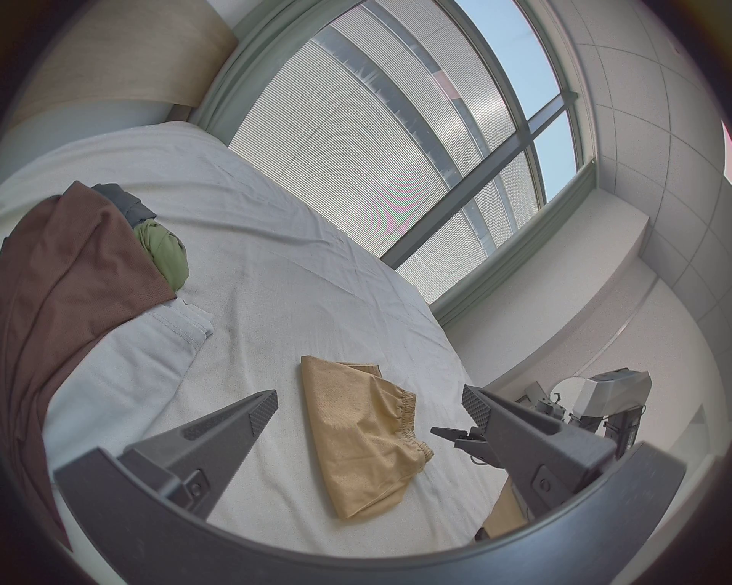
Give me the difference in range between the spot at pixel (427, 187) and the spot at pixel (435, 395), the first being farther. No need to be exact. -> 0.7 meters.
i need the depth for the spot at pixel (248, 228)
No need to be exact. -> 0.5 meters.
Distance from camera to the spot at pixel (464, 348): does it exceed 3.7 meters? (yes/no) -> No.
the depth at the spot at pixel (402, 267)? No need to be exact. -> 1.6 meters.
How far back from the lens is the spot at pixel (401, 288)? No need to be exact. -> 1.3 meters.
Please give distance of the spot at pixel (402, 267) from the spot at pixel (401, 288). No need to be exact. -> 0.4 meters.
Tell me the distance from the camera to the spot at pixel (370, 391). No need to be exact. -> 0.3 meters.
